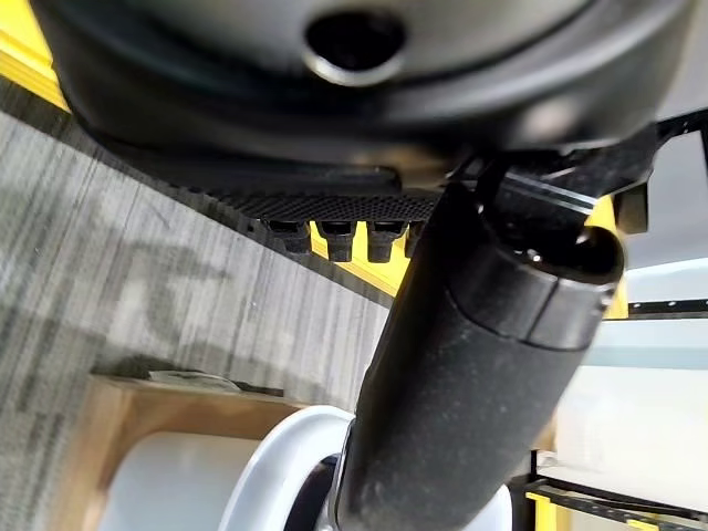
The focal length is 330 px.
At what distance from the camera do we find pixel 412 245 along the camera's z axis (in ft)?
0.520

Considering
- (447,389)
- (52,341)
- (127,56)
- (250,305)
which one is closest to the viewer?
(127,56)

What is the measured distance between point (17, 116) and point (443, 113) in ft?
2.357

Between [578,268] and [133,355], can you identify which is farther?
[133,355]

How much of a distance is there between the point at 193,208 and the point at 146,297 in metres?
0.189

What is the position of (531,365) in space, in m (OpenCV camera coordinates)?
(0.031, 0.016, 0.062)

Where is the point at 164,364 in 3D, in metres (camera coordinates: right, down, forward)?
(-0.375, 0.156, 0.621)

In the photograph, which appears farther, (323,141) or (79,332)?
(79,332)

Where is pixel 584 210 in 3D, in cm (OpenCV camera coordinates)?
(3.9, -1.3, 6.1)

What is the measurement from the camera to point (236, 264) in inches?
28.83

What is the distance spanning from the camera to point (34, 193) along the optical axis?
501 mm

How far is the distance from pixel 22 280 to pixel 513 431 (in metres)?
0.673

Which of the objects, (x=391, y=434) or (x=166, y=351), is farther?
(x=166, y=351)

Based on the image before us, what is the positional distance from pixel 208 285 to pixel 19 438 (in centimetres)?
35.7

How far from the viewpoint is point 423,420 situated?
73 mm

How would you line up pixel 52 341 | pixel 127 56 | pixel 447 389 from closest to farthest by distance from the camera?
pixel 127 56, pixel 447 389, pixel 52 341

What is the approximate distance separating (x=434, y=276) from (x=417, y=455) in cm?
4.3

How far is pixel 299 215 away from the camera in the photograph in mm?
97

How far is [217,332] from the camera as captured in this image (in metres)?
0.714

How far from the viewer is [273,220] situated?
11.2cm

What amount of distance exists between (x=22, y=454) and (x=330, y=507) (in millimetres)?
633

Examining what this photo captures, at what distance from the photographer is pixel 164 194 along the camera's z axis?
2.060 ft

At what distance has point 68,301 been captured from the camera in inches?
20.61
